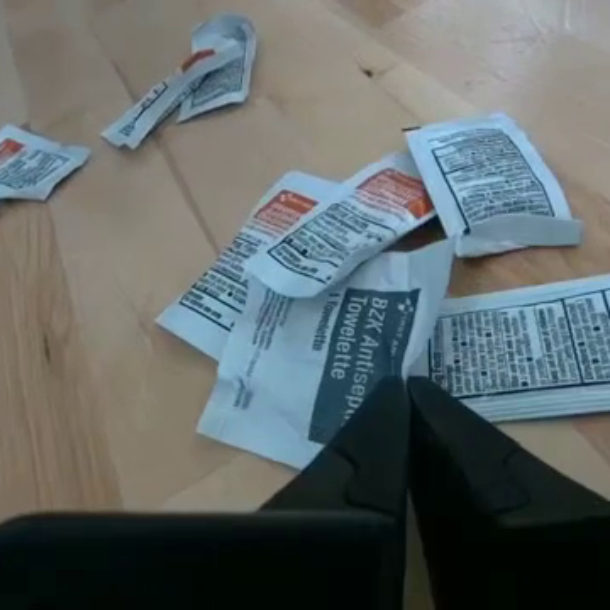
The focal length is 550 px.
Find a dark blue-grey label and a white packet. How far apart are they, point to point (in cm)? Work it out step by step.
Dark blue-grey label: at (375, 319), depth ≈ 12.6 cm
White packet: at (492, 183), depth ≈ 14.1 cm
Difference in the image plane ≈ 4.6 cm
Depth difference = 14.1 - 12.6 = 1.5 cm
Straight-line distance = sqrt(difference in the image plane^2 + depth difference^2) = sqrt(4.6^2 + 1.5^2) = 4.8 cm
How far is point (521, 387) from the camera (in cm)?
11.0
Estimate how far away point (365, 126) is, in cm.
17.7
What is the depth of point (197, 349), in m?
0.139
